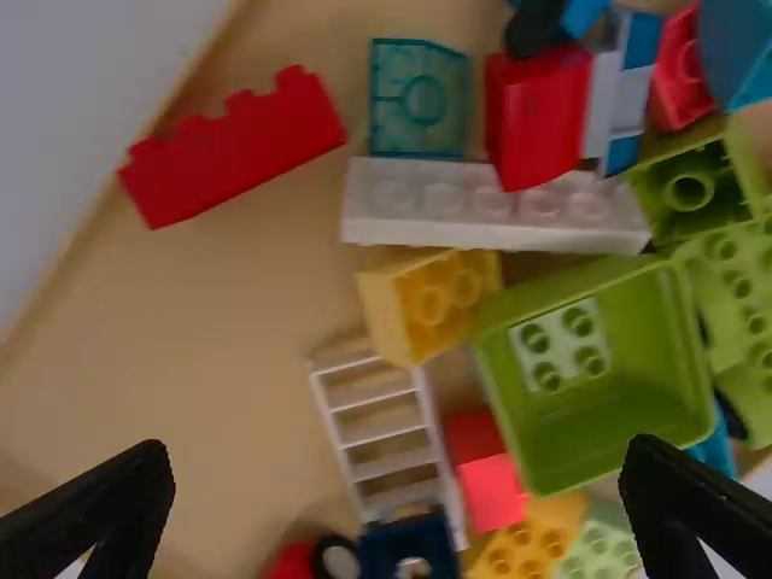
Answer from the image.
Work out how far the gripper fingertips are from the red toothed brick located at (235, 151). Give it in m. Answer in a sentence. The red toothed brick located at (235, 151) sits 0.097 meters from the gripper's fingertips.
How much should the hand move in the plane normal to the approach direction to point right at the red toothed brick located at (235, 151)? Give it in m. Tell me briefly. You'd move 0.047 meters left and 0.050 meters up.
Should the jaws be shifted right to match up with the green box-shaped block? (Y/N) Y.
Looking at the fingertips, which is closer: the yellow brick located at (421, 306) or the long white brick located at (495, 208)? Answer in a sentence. When the yellow brick located at (421, 306) and the long white brick located at (495, 208) are compared by distance to the fingertips, the closer is the yellow brick.
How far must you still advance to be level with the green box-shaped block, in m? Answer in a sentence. The remaining forward travel before the fingers are even with the green box-shaped block is 0.068 meters.
